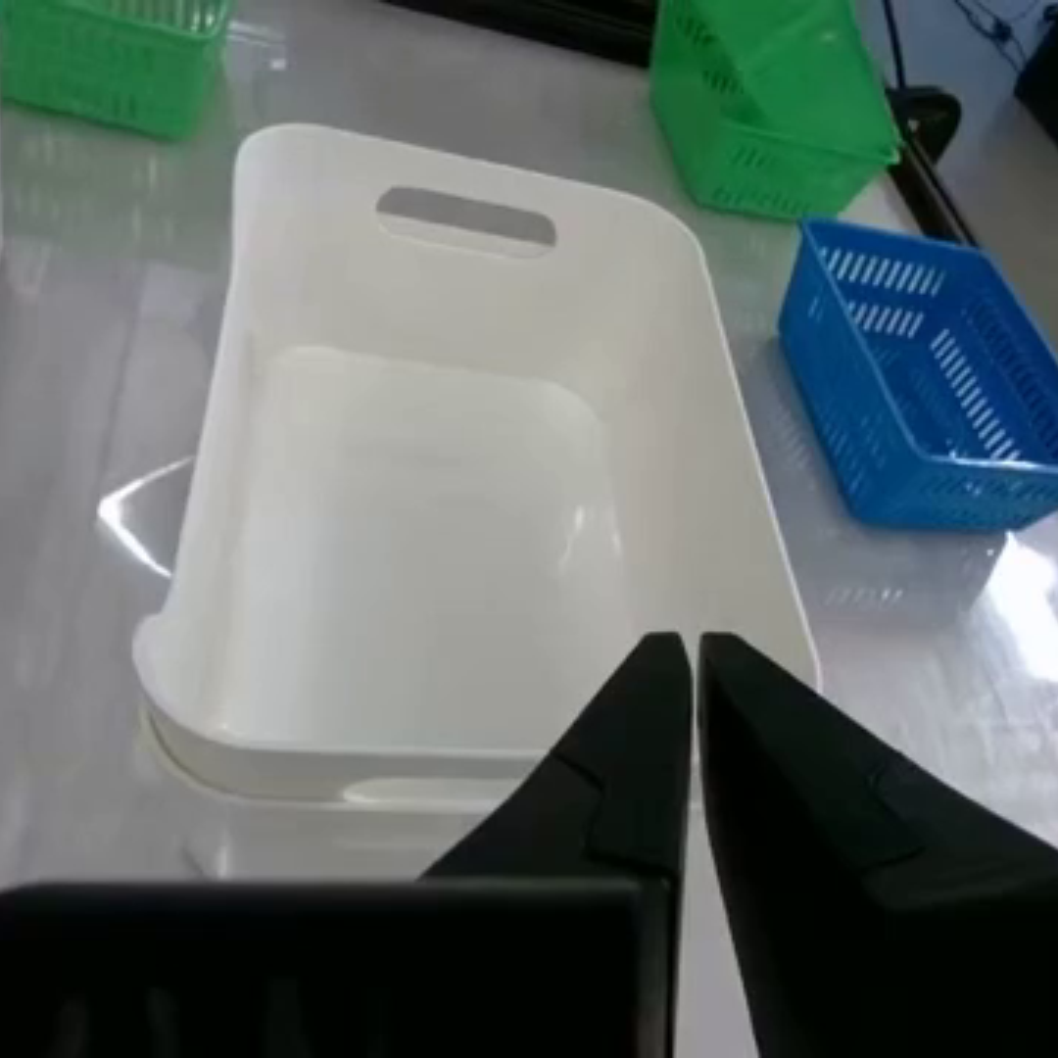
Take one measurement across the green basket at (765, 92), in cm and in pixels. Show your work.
Actual size ≈ 13.4 cm
Edge pixels: (653, 110), (886, 110)
Size in the image = 886 − 653 = 233 px
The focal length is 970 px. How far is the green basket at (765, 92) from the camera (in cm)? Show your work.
Depth = focal length × actual size / size in the image = 970 × 13.4 / 233 = 55.8 cm
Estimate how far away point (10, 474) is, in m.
0.294
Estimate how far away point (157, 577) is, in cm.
28.9
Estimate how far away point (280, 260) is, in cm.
31.3
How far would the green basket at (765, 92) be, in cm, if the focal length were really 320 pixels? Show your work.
Depth = focal length × actual size / size in the image = 320 × 13.4 / 233 = 18.4 cm
